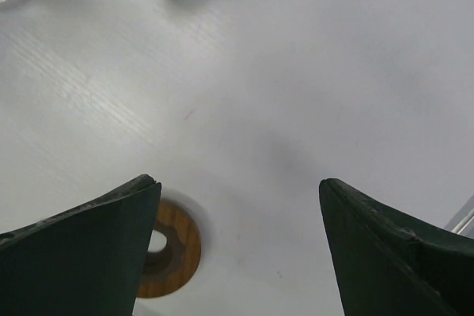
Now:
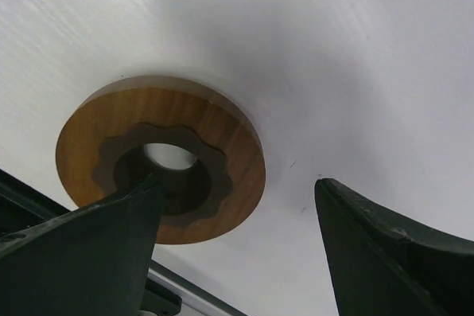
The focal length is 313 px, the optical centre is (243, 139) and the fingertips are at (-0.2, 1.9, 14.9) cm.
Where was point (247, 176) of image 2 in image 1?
[189, 238]
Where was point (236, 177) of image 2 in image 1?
[184, 241]
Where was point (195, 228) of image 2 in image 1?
[169, 281]
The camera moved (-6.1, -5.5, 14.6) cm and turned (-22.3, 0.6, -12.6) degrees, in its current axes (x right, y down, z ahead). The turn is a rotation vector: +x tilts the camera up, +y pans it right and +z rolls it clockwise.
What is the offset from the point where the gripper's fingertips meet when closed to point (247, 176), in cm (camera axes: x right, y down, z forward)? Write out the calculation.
Match in image 1: (189, 238)
Lens distortion: small
With the camera's turn undone = (189, 238) rotated by (22.3, -0.6, 12.6) degrees = (181, 100)
Shift in y = 100 - 176 = -76 px
Pixels from centre = 100 - 139 = -39 px
Depth = (focal length * move down - pixels from centre * move ahead) / shift = (313 * (-5.5) - (-39) * 14.6) / (-76) = (-1721.5 - (-569.4)) / (-76) = -1152.1 / (-76) = 15.2 cm
Right of the camera = (x - centre x) * depth / focal length = (247 - 243) * 15.2 / 313 = 0.2 cm
Down from the camera = (y - centre y) * depth / focal length = (176 - 139) * 15.2 / 313 = 1.8 cm
From the fingertips = (right, down, depth) - fingertips = (0.2, 1.8, 15.2) - (-0.2, 1.9, 14.9) = (0.4, -0.1, 0.3) cm
Between the fingers? yes
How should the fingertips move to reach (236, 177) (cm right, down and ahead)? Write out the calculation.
Match in image 1: (184, 241)
Lens distortion: small
With the camera's turn undone = (184, 241) rotated by (22.3, -0.6, 12.6) degrees = (176, 102)
Shift in y = 102 - 177 = -75 px
Pixels from centre = 102 - 139 = -37 px
Depth = (focal length * move down - pixels from centre * move ahead) / shift = (313 * (-5.5) - (-37) * 14.6) / (-75) = (-1721.5 - (-540.2)) / (-75) = -1181.3 / (-75) = 15.8 cm
Right of the camera = (x - centre x) * depth / focal length = (236 - 243) * 15.8 / 313 = -0.4 cm
Down from the camera = (y - centre y) * depth / focal length = (177 - 139) * 15.8 / 313 = 1.9 cm
From the fingertips = (right, down, depth) - fingertips = (-0.4, 1.9, 15.8) - (-0.2, 1.9, 14.9) = (-0.2, 0.0, 0.9) cm
Between the fingers? yes
